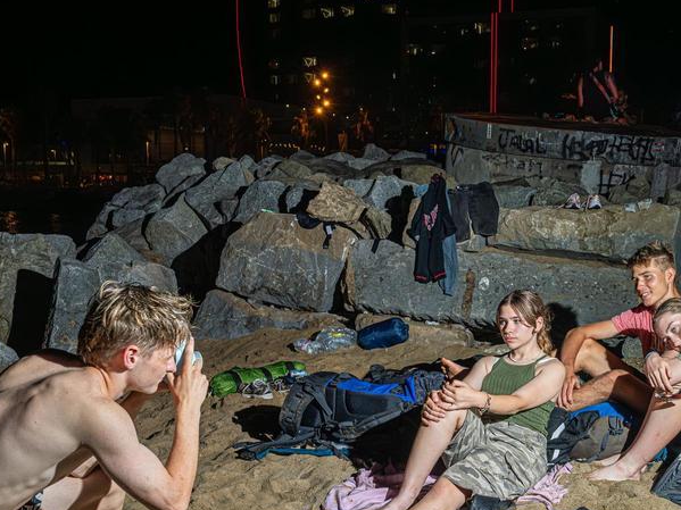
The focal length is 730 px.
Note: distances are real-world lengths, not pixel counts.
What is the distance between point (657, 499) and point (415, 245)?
16.5 feet

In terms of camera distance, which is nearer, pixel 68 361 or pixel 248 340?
pixel 68 361

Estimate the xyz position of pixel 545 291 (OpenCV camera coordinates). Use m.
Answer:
(2.32, 0.41, 8.09)

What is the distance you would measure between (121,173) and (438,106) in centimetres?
3141

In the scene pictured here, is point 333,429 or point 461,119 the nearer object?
point 333,429

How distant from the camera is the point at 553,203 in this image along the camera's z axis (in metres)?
9.49

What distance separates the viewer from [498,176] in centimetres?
1200

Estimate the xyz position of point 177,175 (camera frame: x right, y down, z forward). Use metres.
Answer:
(-3.60, -1.77, 17.13)

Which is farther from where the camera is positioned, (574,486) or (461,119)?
(461,119)

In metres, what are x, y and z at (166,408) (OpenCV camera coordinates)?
(-1.58, 1.42, 6.86)

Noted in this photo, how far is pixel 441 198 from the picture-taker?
868 cm

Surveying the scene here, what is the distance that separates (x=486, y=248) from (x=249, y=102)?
242 feet

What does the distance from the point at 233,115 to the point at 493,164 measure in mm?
66663

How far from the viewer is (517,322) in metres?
4.22

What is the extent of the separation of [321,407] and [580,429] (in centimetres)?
192

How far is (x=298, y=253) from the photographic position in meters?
9.69

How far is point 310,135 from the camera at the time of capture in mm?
77784

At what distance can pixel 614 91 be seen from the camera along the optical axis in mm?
13294

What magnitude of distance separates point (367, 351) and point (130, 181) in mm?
55731

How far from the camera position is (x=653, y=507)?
4.24 m

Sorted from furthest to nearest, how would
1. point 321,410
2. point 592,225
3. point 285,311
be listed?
point 285,311
point 592,225
point 321,410

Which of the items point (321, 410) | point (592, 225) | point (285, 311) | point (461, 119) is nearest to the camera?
point (321, 410)

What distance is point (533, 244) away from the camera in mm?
8557
